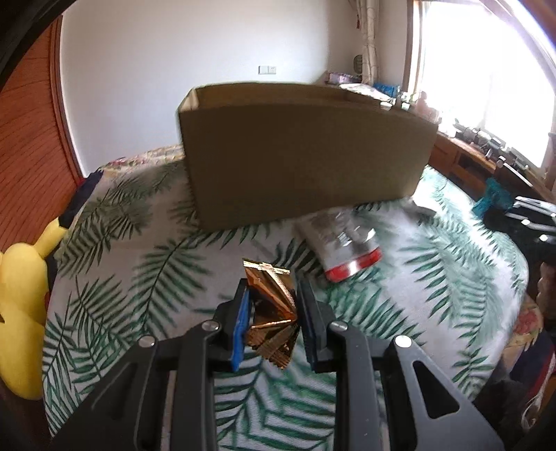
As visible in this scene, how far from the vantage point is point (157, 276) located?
162 millimetres

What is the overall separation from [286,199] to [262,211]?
2.6 cm

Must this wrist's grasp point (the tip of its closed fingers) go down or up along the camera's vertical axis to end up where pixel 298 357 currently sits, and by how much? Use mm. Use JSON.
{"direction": "down", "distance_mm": 49}

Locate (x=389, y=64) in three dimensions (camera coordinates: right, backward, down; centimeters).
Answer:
(103.9, -130.6, -153.4)

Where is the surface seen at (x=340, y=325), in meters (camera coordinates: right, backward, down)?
(0.026, -0.077, 0.038)

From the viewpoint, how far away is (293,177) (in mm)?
187

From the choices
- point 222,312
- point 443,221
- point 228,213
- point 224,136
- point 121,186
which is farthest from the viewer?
point 121,186

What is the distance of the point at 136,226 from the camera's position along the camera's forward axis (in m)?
0.207

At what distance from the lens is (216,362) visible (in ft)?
0.211

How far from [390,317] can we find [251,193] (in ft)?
0.520

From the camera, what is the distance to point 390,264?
0.183 meters

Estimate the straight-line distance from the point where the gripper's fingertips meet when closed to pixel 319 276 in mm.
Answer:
56

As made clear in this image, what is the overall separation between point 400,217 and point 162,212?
0.959 feet

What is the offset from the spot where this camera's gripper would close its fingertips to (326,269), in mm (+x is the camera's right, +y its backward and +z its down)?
(41, -36, -4)

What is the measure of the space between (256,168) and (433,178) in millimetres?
380

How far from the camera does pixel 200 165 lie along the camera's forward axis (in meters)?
0.151

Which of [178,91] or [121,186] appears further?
[178,91]

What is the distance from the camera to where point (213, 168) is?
157mm

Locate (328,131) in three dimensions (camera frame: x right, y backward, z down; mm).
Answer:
(44, -163, -84)

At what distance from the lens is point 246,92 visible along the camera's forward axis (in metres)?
0.308

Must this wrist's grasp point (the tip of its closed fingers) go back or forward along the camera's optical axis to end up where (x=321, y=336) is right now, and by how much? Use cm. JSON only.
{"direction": "back", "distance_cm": 5.8}

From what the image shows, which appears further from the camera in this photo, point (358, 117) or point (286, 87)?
point (286, 87)

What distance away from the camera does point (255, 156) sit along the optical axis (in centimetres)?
16.1

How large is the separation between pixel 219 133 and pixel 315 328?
0.447ft

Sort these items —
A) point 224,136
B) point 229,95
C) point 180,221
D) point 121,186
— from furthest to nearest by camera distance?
point 229,95 > point 121,186 > point 180,221 > point 224,136

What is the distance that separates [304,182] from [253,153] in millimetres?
60

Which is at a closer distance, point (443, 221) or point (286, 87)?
point (443, 221)
